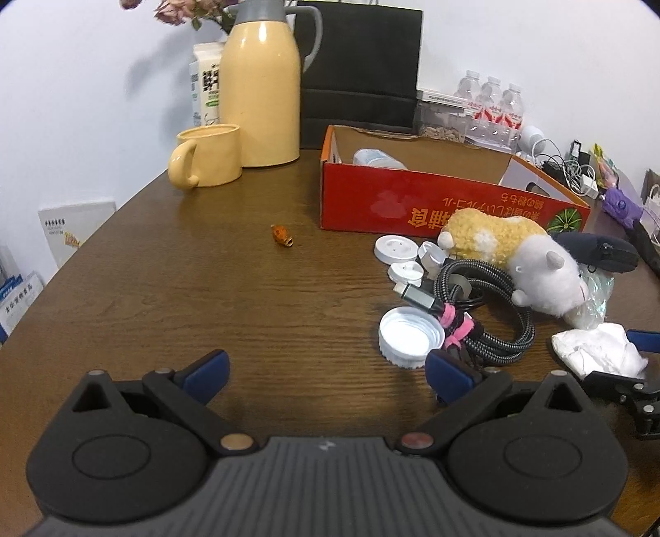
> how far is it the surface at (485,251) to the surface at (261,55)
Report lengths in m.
Somewhere around 0.411 m.
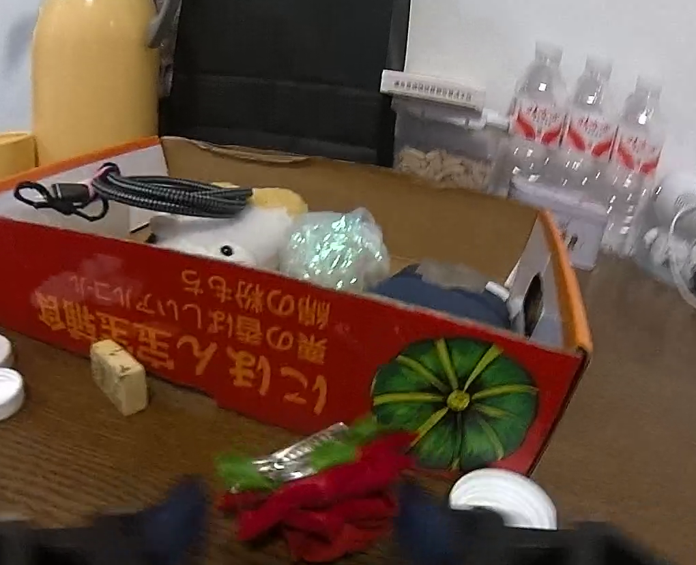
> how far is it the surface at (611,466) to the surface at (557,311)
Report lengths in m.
Somewhere around 0.083 m.
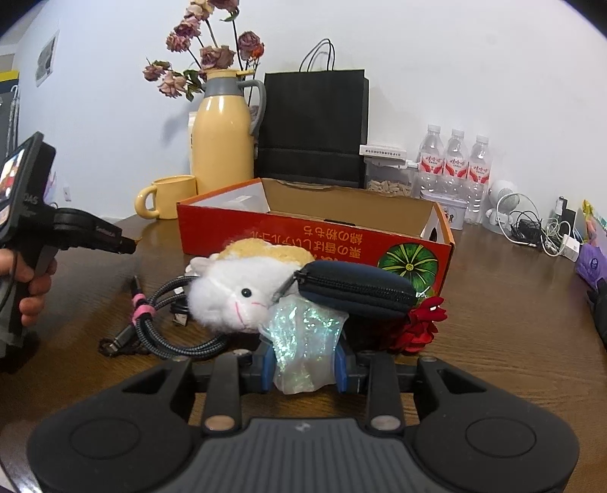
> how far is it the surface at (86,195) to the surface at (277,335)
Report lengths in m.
Somewhere around 1.530 m.
